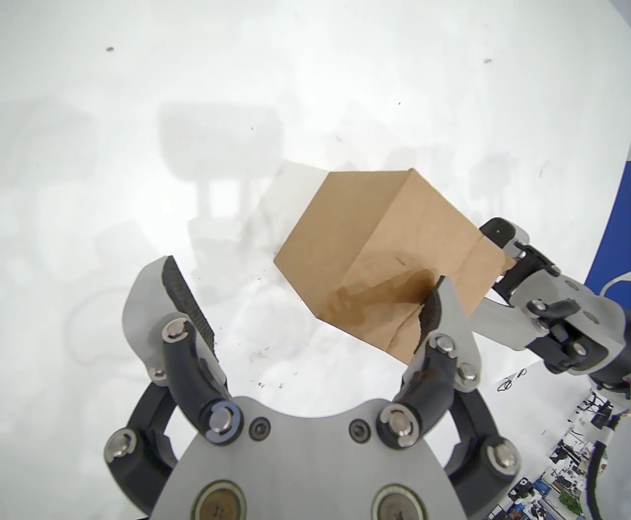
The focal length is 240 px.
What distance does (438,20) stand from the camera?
15.9 cm

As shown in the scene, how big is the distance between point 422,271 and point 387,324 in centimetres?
3.1

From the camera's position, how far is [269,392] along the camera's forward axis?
218 mm

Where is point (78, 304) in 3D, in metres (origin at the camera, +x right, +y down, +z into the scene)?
(-0.137, 0.023, 0.134)

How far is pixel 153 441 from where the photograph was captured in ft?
0.220

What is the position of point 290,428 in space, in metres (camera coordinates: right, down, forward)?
(-0.004, 0.040, 0.058)

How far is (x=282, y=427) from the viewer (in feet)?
0.190

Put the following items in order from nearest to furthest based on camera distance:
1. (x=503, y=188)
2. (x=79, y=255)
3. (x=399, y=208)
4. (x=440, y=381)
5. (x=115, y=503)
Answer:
(x=440, y=381) → (x=399, y=208) → (x=79, y=255) → (x=115, y=503) → (x=503, y=188)

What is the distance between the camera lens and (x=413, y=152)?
189mm

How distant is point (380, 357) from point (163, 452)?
9.26 inches

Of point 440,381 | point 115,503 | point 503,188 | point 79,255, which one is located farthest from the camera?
point 503,188

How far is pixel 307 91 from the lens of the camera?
0.477ft

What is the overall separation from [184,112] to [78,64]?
0.170 feet

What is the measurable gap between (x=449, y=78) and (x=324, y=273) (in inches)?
7.79

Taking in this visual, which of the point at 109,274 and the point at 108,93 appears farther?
the point at 109,274

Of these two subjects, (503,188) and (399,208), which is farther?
(503,188)

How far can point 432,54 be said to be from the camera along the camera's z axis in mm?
167

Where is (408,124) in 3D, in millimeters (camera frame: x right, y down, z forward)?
(79, -111, 179)

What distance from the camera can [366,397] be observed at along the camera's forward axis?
27.6 centimetres

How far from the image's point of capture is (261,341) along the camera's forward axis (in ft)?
0.648

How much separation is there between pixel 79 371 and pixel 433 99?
1.058 ft

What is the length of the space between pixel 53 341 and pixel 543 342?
11.82 inches

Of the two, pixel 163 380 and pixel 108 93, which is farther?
pixel 108 93
